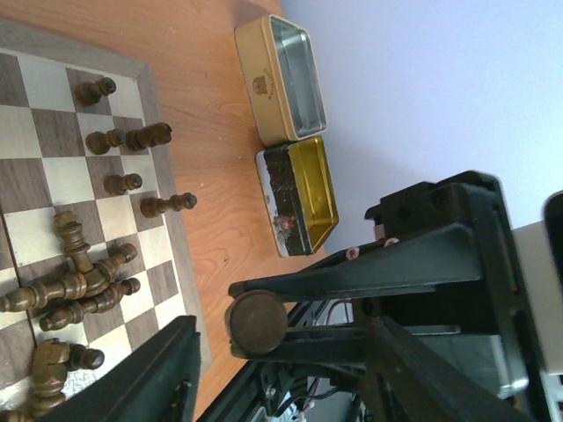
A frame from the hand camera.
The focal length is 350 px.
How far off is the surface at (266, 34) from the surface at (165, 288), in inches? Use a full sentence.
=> The vector from the surface at (165, 288) to the surface at (266, 34) has a length of 14.6 in.
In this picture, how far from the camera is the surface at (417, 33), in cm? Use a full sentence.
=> From the lens, the surface at (417, 33) is about 64.4 cm away.
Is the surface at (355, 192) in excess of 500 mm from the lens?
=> Yes.
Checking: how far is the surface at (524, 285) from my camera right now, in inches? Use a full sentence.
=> From the viewpoint of this photo, the surface at (524, 285) is 4.9 in away.
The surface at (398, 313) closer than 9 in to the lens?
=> Yes.
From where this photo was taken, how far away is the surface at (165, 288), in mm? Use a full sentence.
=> In this image, the depth of the surface at (165, 288) is roughly 289 mm.
